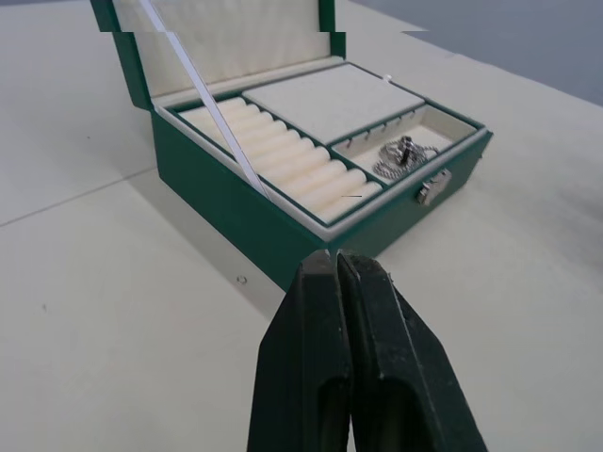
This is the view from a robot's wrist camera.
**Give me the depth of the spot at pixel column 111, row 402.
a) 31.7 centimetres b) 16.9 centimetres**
b

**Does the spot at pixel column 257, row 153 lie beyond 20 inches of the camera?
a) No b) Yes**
a

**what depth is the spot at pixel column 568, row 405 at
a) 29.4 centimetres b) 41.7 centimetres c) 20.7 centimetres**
c

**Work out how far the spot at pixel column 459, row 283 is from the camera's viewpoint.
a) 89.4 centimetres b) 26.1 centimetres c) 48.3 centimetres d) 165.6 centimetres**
b

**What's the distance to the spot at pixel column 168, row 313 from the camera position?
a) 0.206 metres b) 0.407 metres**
a

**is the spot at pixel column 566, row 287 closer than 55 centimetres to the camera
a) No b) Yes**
b

